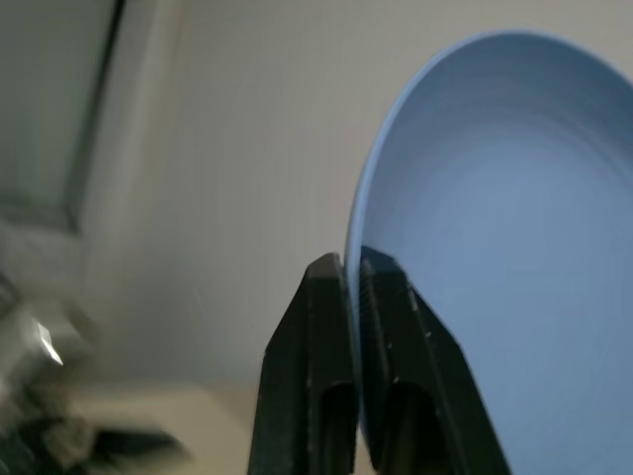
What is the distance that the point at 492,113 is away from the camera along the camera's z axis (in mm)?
139

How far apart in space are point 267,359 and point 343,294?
18 millimetres

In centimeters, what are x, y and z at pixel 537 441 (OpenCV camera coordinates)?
(7.5, 6.8, 12.7)

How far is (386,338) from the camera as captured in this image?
2.62 inches

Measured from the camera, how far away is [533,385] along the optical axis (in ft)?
0.431

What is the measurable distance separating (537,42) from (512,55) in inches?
0.41

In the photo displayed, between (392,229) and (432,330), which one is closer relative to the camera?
(432,330)

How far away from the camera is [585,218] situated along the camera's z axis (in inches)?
5.93

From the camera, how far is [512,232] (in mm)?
139

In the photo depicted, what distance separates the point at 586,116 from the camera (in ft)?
0.505

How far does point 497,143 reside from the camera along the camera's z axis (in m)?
0.141

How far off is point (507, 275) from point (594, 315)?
0.122ft

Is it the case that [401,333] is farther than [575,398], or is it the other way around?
[575,398]

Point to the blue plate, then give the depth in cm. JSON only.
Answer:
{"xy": [494, 247], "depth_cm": 13.5}

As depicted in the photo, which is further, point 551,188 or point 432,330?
point 551,188

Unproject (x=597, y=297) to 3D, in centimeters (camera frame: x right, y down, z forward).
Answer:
(10.5, 2.2, 14.1)

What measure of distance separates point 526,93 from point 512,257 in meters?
0.061

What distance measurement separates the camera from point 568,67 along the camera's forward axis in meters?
0.142
